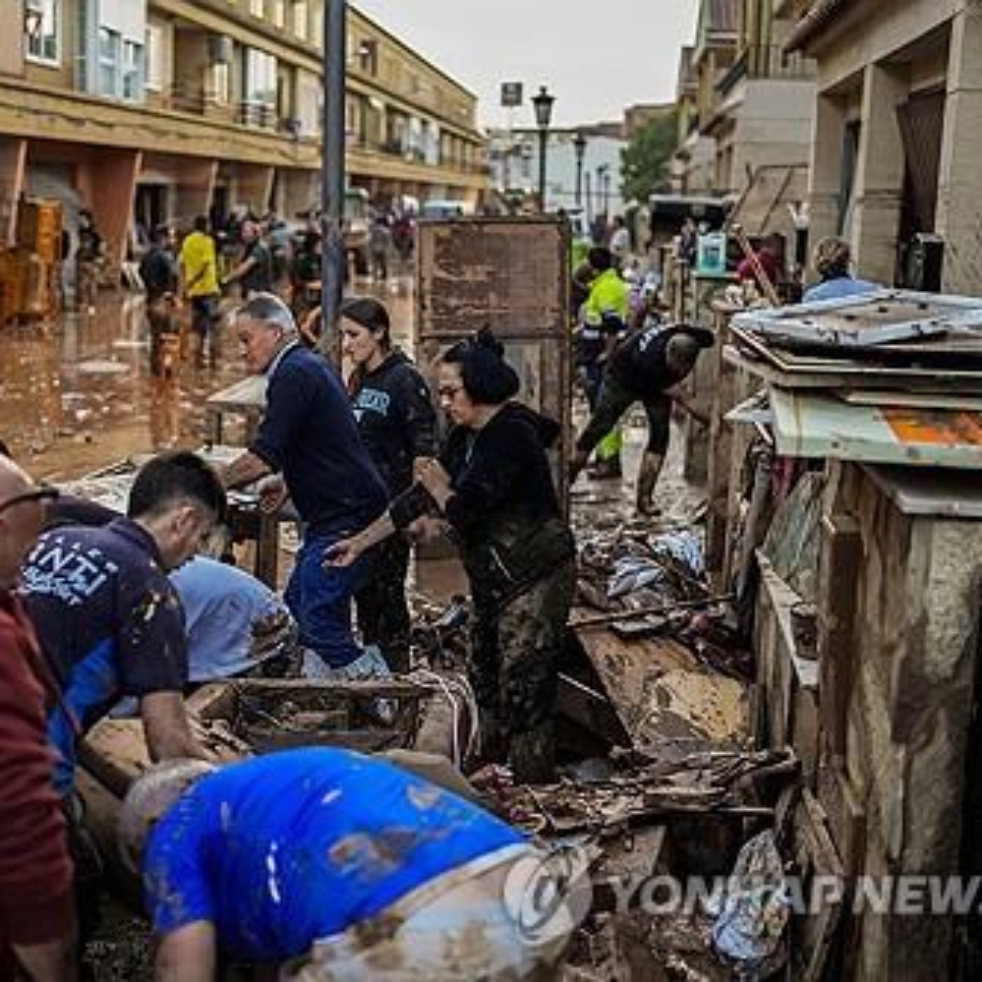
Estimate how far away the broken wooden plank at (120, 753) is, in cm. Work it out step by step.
Endpoints: (116, 718), (116, 797)
True span ≈ 19.4 cm
Span in pixels = 797 − 718 = 79 px
Focal length ≈ 1660 px
Distance from the camera = focal length × true span ÷ span in pixels = 1660 × 19.4 ÷ 79 = 407.6 cm
